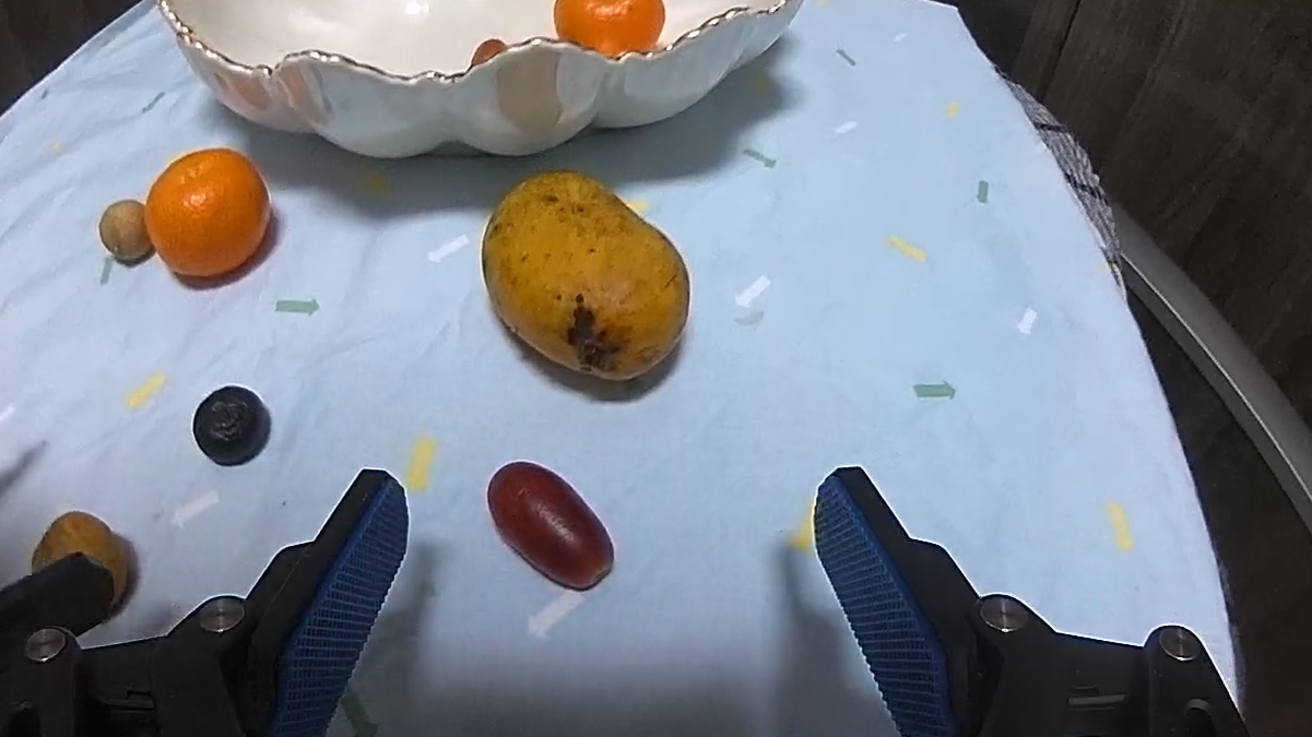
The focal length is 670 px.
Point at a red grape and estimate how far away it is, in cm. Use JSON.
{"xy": [548, 525], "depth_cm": 13.6}
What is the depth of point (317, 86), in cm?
17.1
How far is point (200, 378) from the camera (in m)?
0.170
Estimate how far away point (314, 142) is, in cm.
24.7
